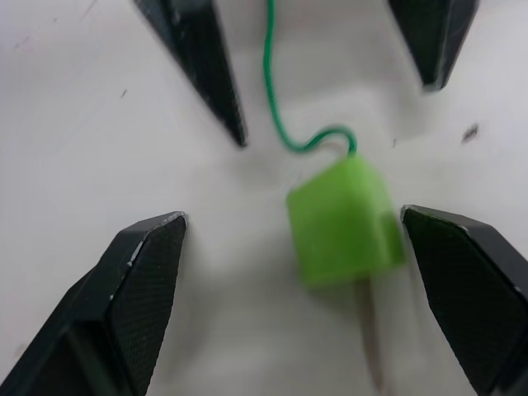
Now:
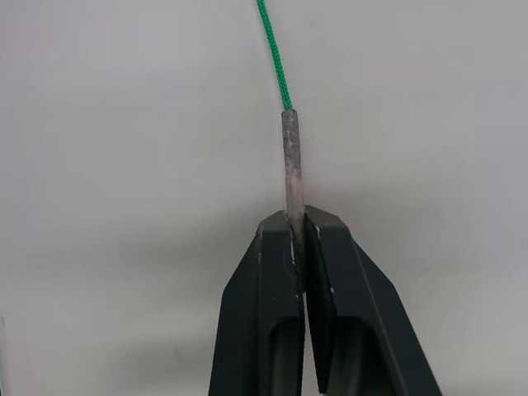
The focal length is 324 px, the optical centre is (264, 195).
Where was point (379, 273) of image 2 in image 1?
on the gripper
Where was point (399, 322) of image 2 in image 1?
on the gripper
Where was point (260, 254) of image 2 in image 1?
on the gripper
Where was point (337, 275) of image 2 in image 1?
on the gripper
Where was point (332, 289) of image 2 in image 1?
on the gripper
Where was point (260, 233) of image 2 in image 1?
on the gripper
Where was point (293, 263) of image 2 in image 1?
on the gripper
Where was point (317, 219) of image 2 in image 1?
on the gripper
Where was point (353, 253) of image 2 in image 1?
on the gripper
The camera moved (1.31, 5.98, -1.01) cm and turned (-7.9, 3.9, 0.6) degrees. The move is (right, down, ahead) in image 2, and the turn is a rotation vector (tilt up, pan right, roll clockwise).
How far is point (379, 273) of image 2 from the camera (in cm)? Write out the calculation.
Match in image 1: it moves with the camera, so can't triangulate
Depth ~ 6.9 cm
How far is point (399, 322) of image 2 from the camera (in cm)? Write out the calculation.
Match in image 1: it moves with the camera, so can't triangulate
Depth ~ 6.1 cm
